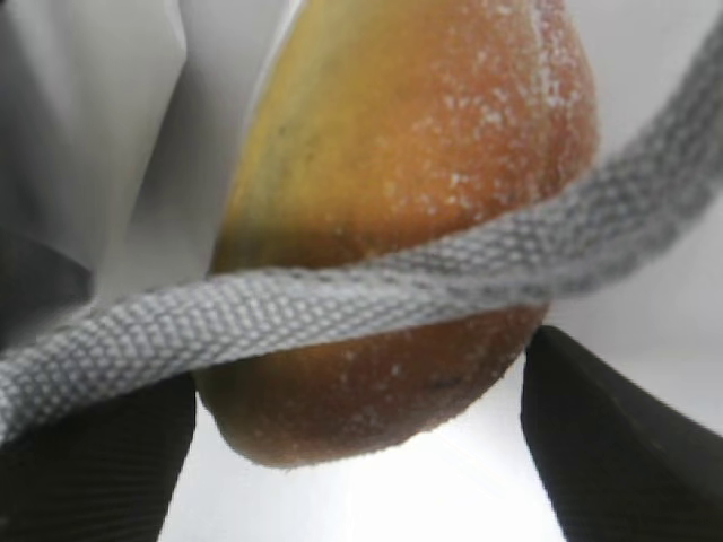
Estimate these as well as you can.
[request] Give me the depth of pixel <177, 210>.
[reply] 173 mm
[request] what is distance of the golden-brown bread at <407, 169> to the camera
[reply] 79 mm
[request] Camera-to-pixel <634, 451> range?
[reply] 77 mm
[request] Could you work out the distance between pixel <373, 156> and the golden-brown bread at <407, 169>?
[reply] 5 mm
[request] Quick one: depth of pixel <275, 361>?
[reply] 90 mm
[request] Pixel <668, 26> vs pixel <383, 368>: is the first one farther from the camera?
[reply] yes
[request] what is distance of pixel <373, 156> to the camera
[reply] 79 mm
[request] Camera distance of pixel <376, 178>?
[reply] 80 mm
